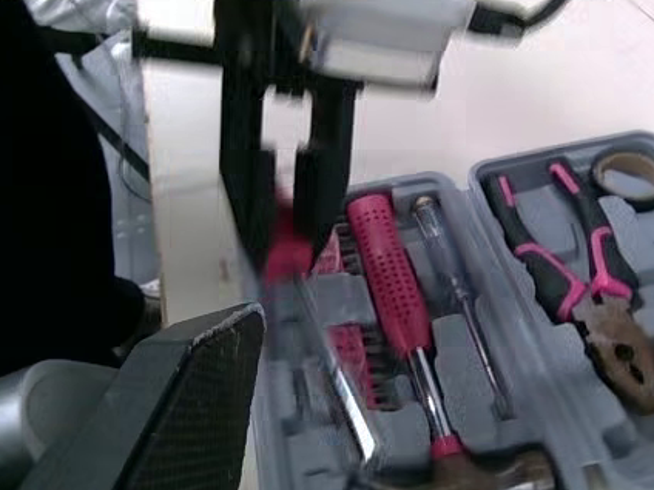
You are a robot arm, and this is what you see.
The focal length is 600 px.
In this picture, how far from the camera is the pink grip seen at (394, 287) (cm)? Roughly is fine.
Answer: 29 cm
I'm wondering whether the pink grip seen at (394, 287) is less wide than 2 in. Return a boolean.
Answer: true
